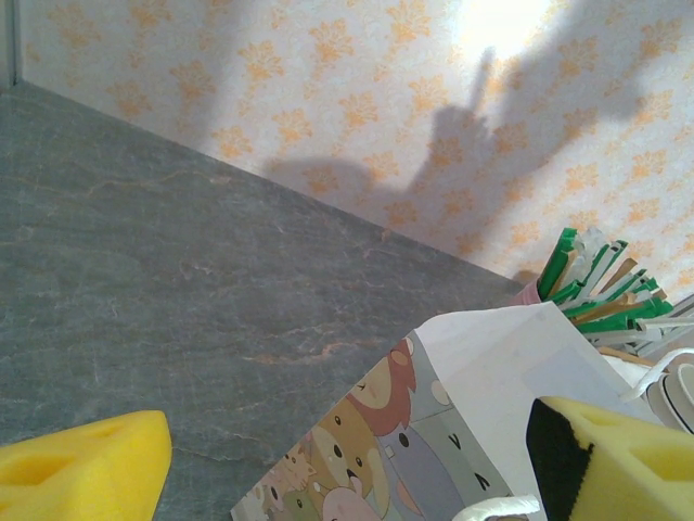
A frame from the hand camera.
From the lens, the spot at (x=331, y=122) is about 60 cm away.
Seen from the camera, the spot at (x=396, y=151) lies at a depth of 63 cm.
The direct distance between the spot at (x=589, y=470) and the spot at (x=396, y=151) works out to 59 cm.
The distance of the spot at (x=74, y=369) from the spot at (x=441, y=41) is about 53 cm.
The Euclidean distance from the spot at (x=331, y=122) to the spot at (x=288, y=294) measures 25 cm.
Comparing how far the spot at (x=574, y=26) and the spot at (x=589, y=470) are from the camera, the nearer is the spot at (x=589, y=470).
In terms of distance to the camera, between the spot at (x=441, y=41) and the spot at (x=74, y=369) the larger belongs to the spot at (x=441, y=41).
